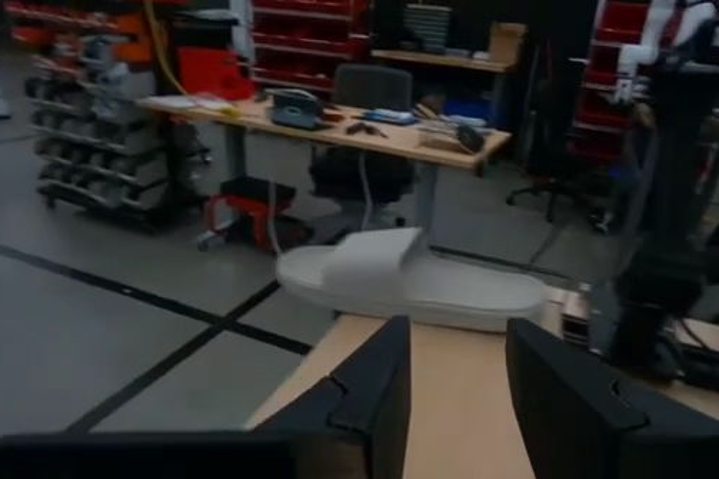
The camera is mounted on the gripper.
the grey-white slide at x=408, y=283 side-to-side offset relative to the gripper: left: 2.0 centimeters
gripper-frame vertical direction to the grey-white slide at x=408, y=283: down
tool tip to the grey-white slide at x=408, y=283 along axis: 29.9 centimeters
